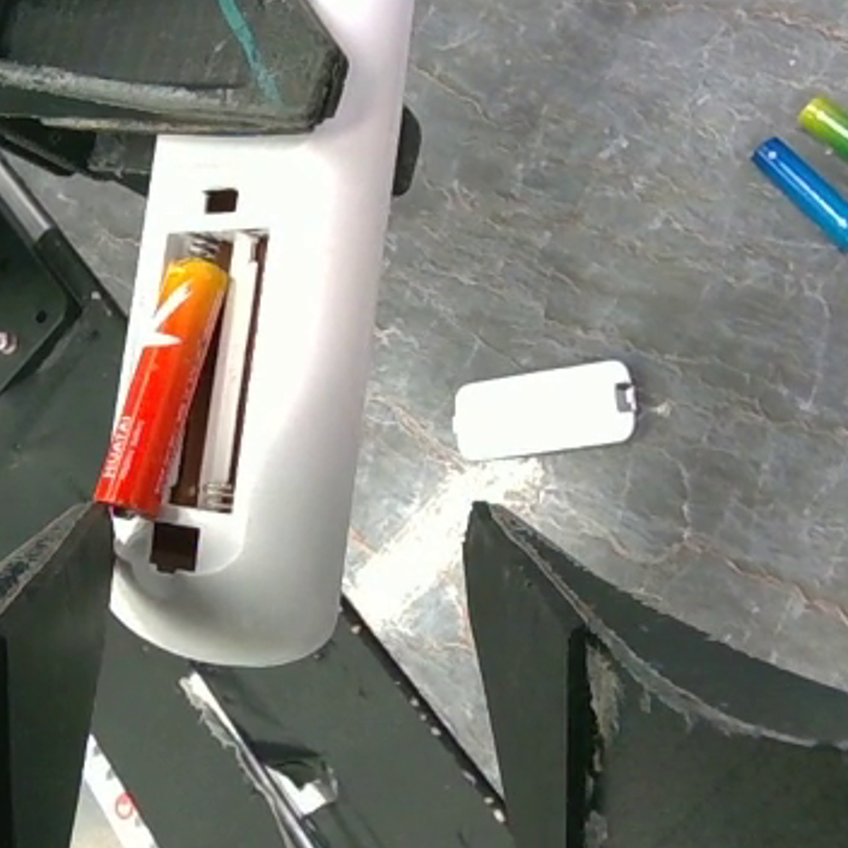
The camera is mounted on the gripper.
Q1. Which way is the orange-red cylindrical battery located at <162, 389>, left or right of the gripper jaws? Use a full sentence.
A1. The orange-red cylindrical battery located at <162, 389> is positioned to the gripper's left.

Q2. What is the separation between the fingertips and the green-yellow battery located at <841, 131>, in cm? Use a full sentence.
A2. From the fingertips, the distance to the green-yellow battery located at <841, 131> comes to 24.1 cm.

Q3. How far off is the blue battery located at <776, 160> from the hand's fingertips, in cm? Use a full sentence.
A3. Distance from the claw tips to the blue battery located at <776, 160> is estimated at 23.0 cm.

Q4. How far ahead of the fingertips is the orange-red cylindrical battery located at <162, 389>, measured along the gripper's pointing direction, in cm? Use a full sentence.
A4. The fingertips would come level with the orange-red cylindrical battery located at <162, 389> after a forward move of 1.5 cm.

